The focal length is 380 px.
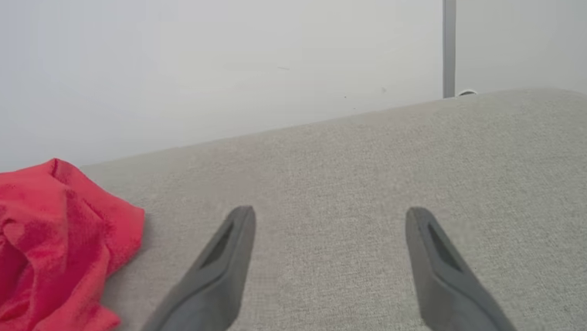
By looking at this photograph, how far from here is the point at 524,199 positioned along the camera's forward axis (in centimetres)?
27.9

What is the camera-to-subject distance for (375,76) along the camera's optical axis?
0.612 metres

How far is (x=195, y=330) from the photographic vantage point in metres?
0.076

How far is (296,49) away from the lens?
1.936 ft

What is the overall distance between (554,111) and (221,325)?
0.426 metres

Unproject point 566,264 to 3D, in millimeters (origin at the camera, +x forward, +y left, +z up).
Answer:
(228, -171, -62)

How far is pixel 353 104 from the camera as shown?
0.636 metres

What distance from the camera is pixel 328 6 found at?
55.5 cm

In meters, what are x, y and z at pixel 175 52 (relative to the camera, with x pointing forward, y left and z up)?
(0.593, 0.177, 0.172)

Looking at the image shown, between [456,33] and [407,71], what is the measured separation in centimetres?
12.7

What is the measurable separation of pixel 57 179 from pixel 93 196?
0.026m

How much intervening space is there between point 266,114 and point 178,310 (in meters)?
0.580

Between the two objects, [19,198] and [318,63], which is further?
[318,63]

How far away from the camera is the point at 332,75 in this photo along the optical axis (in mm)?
610

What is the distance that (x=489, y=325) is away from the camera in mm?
69

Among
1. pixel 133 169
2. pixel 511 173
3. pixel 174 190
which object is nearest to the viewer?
pixel 511 173

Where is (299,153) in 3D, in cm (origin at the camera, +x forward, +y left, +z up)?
(39.5, -0.7, 1.2)

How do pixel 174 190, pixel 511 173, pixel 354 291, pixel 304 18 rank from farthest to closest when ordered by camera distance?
pixel 304 18
pixel 174 190
pixel 511 173
pixel 354 291

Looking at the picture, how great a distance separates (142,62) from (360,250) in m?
0.483

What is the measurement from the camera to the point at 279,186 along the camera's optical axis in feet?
1.151

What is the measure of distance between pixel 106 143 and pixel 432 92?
1.832ft

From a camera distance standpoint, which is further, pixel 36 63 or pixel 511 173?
pixel 36 63
